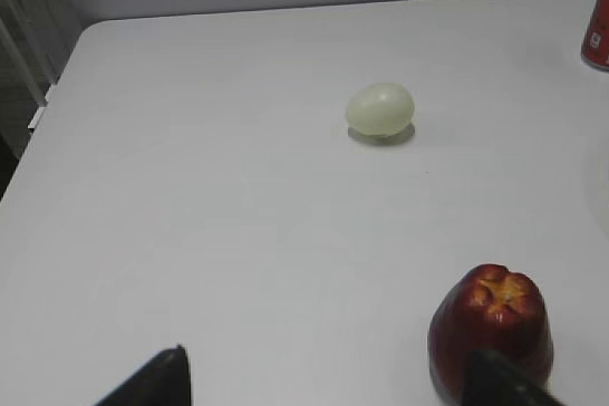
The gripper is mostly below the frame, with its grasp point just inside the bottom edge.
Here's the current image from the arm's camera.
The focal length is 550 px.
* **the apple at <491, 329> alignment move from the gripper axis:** 8.9 centimeters to the right / 7.0 centimeters down.
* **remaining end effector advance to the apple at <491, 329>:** 14.7 centimeters.
